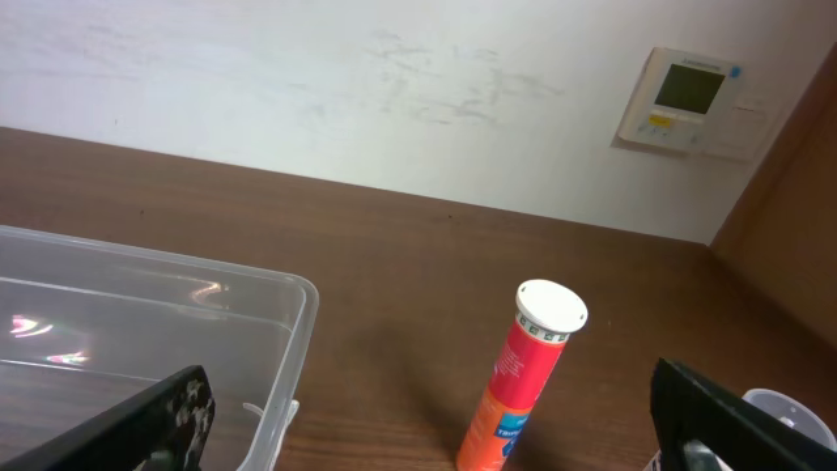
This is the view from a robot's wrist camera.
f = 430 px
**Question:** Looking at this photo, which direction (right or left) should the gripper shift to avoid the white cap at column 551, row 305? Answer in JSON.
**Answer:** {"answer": "left"}

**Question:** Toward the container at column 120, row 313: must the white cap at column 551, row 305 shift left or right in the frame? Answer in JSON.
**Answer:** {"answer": "left"}

